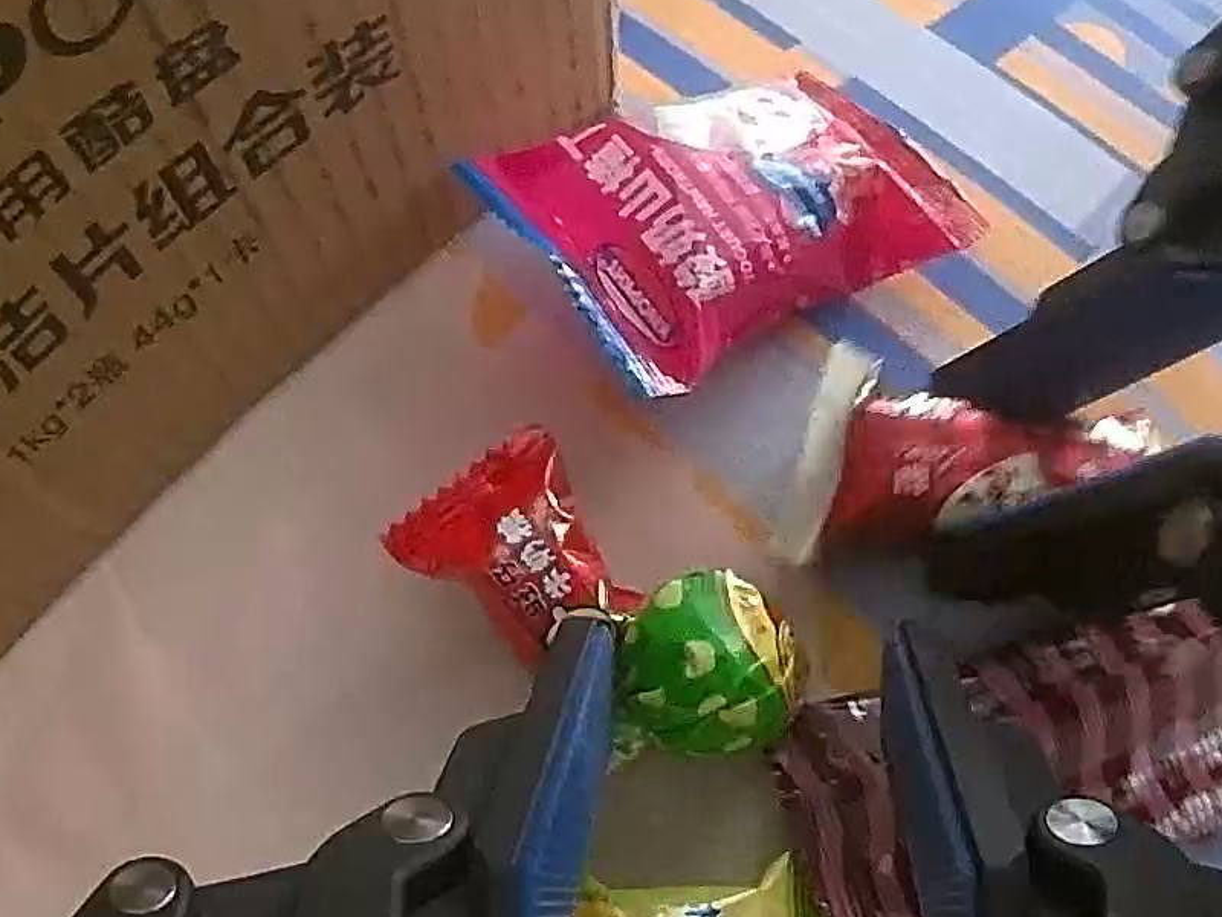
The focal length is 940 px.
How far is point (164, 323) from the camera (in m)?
0.118
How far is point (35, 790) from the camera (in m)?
0.117
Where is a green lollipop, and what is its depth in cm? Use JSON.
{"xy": [706, 662], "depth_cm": 11.5}
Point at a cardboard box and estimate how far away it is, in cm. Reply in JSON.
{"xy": [42, 101], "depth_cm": 7.9}
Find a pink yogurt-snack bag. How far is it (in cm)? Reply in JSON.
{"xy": [711, 240], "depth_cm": 13.8}
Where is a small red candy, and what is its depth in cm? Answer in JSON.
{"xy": [507, 547], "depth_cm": 12.2}
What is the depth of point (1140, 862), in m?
0.069
